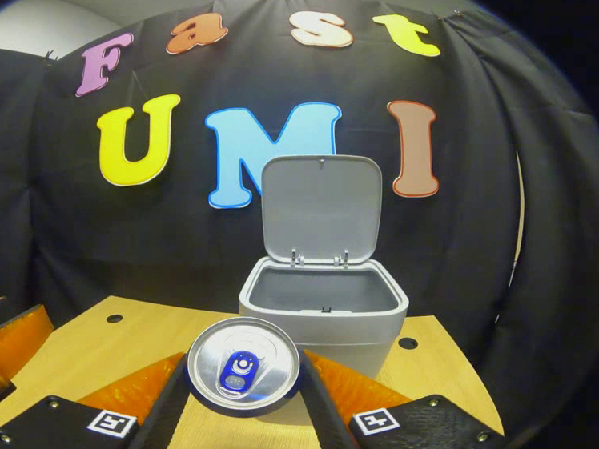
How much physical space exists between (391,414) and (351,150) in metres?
0.60

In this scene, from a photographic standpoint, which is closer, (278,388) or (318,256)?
(278,388)

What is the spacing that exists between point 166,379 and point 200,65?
777 millimetres

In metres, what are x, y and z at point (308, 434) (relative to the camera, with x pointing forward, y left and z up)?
(0.270, -0.042, -0.367)

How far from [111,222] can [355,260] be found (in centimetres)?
67.6

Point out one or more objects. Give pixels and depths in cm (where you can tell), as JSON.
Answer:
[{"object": "raised lid", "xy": [321, 206], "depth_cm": 40.1}, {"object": "pop can", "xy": [243, 365], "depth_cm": 11.2}, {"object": "bin", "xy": [323, 310]}]

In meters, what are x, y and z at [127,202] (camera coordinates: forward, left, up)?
(0.597, 0.476, 0.084)

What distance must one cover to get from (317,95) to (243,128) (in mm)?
209

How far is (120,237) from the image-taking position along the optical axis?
24.25 inches

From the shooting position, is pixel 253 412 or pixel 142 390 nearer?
pixel 142 390

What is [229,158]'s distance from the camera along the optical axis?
0.58 meters

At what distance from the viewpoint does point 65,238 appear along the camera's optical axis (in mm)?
586

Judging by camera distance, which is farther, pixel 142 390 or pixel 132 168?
pixel 132 168

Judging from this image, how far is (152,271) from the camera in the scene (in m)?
0.65

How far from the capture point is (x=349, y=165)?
376mm

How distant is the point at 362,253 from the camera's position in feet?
1.40

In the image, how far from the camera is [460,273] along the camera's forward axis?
0.67 m

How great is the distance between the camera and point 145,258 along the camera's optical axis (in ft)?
2.08
